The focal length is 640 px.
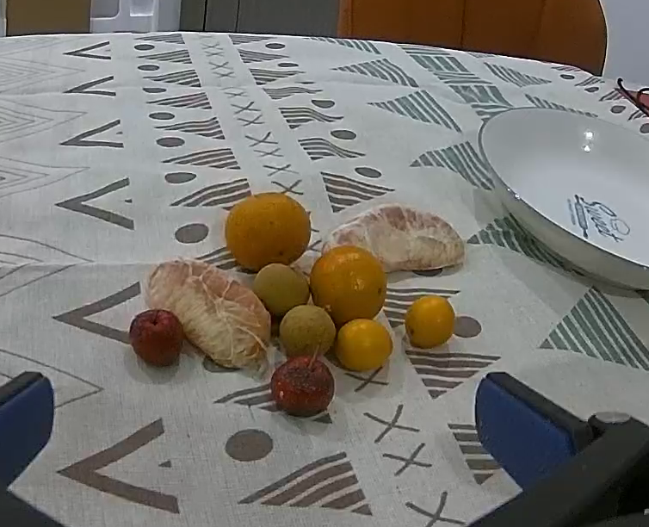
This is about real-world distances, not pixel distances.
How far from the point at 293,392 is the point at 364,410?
3.6 centimetres

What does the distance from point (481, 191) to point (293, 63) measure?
0.761 feet

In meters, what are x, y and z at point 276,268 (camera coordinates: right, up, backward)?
(-0.022, -0.002, -0.299)

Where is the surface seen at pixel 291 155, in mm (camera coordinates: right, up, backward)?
(-21, 71, -414)

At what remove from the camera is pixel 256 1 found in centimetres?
173.0

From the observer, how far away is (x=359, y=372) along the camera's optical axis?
0.288 metres

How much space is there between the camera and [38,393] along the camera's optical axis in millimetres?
121

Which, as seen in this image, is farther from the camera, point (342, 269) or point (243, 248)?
point (243, 248)

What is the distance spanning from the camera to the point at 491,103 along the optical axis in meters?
0.549

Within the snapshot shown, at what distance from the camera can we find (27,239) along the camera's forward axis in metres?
0.310

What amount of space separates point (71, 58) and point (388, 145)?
11.30 inches

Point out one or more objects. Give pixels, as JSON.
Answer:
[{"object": "empty white plate", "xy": [529, 189]}]

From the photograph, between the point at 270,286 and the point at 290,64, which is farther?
the point at 290,64

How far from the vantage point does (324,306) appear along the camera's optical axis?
11.51 inches

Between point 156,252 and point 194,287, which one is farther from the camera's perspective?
point 156,252

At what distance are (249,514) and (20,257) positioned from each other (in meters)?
0.178

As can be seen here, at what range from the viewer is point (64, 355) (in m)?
0.259

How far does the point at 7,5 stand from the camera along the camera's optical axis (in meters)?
1.489
